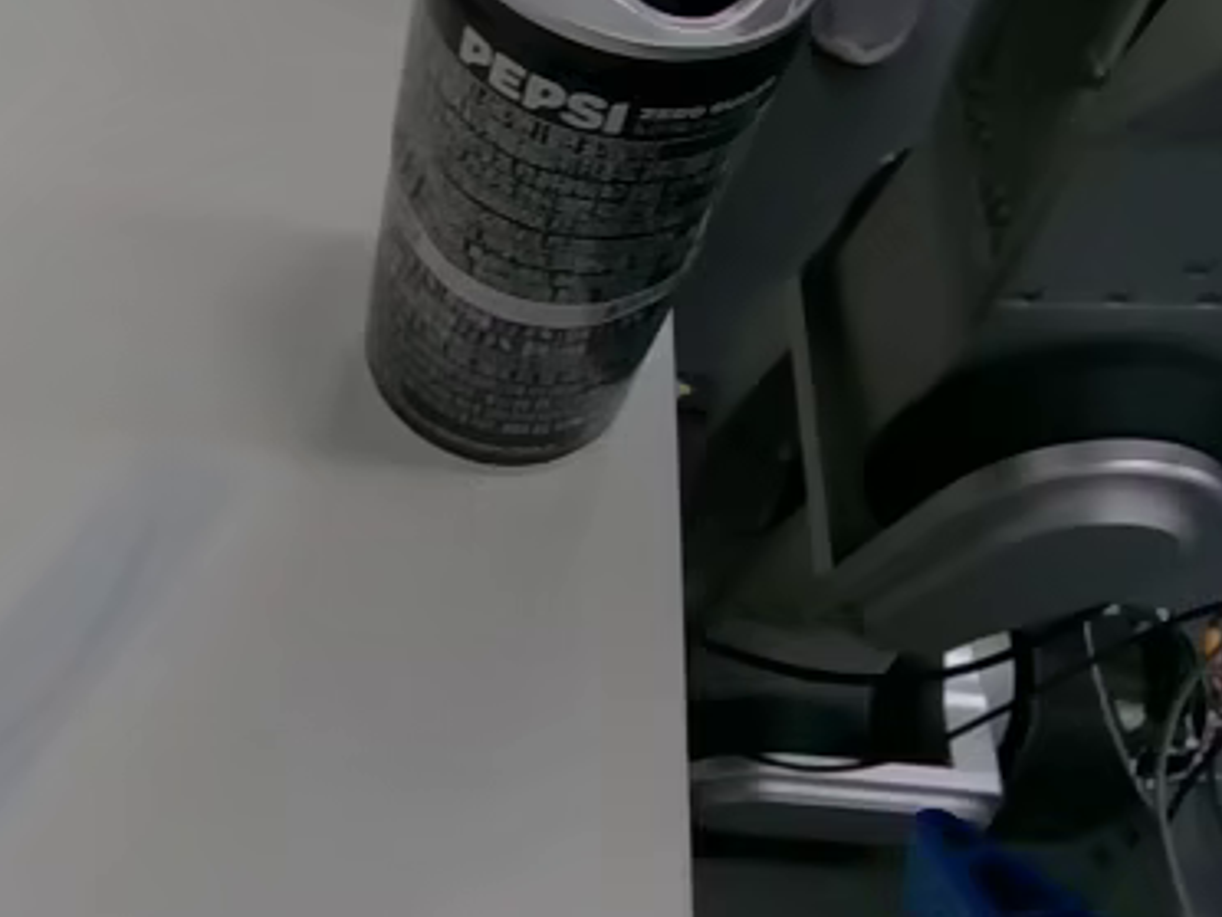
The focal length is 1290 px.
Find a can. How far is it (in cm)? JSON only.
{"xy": [592, 24], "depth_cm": 15.5}
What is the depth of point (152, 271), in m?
0.25
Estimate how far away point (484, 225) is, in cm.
18.5
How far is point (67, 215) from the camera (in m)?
0.26
